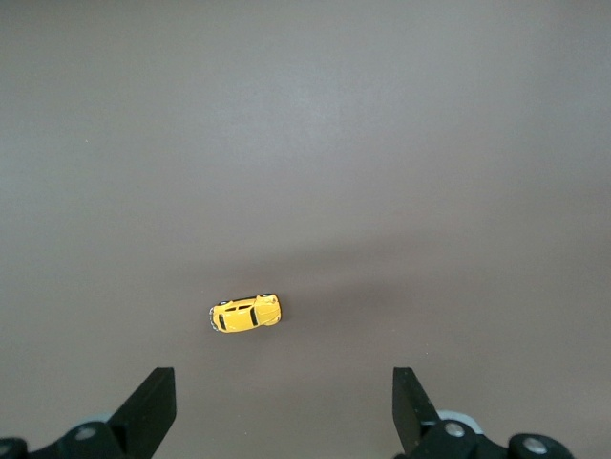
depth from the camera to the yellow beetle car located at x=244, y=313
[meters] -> 0.561 meters
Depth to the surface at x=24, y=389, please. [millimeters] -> 618 millimeters
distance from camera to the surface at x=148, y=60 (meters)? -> 0.526 meters
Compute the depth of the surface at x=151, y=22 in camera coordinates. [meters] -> 0.517 meters
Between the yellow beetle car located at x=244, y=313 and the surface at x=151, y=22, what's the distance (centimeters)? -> 43.8 centimeters
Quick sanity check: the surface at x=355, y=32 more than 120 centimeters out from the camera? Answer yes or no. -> No
